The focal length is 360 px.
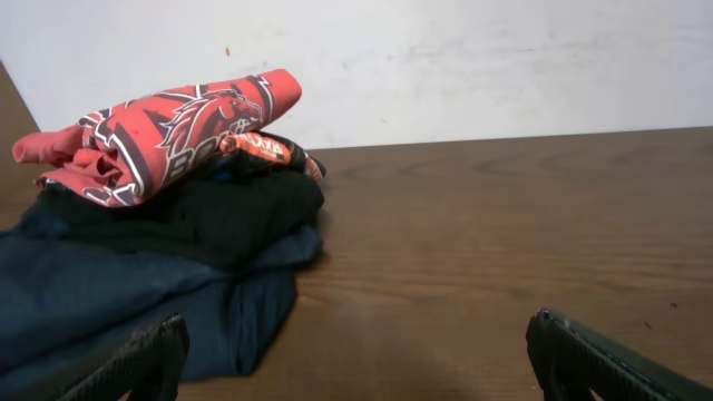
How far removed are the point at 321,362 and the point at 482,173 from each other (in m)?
0.35

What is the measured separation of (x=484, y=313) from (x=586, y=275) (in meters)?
0.11

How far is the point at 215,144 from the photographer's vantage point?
28.1cm

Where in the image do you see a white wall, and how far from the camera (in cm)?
(447,67), 55.1 cm

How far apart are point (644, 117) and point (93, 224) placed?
759 millimetres

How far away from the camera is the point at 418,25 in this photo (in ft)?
1.72

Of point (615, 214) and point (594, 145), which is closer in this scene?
point (615, 214)

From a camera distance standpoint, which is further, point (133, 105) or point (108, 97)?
point (108, 97)

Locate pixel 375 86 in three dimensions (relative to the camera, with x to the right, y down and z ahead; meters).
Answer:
(0.026, -0.181, 0.568)

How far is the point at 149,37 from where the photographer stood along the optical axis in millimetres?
536

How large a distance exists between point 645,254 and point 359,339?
28.9 cm

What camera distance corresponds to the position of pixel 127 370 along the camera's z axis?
0.233 ft

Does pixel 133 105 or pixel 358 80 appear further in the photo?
pixel 358 80

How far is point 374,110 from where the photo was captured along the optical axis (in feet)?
1.93

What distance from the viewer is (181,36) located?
21.07 inches

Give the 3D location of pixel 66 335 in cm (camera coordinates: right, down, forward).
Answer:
(-19.8, 9.1, 24.2)

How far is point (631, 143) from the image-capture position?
55.6 cm

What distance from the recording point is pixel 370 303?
12.50 inches
